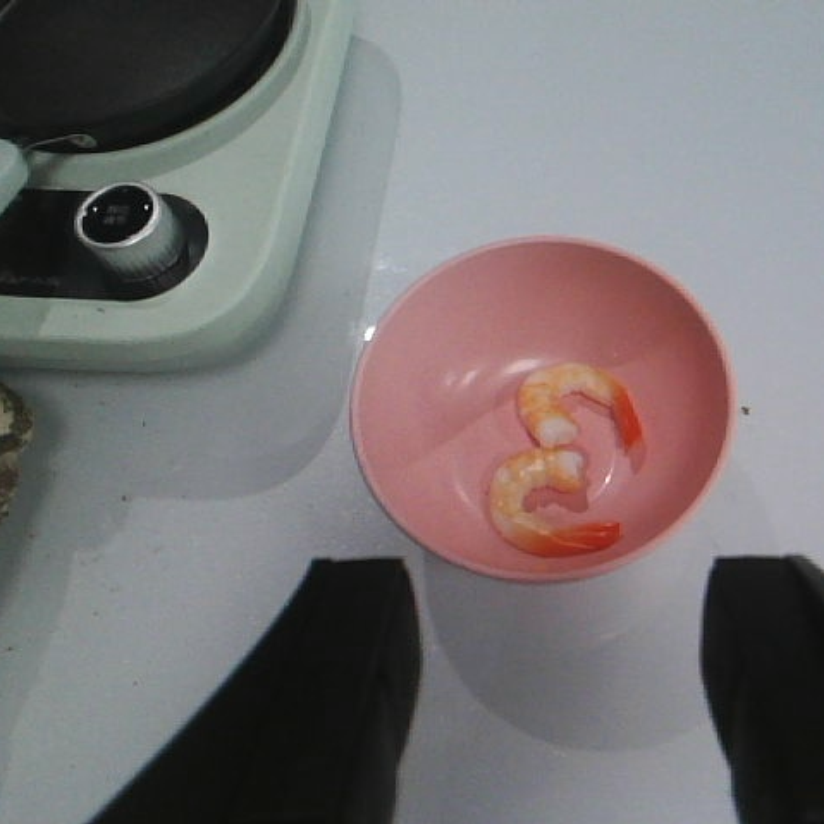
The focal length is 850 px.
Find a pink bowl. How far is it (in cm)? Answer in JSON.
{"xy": [520, 305], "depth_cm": 34.0}
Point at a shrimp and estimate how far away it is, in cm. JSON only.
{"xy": [535, 468], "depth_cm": 32.9}
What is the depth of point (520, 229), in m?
0.405
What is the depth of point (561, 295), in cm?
33.7
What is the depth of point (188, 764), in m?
0.076
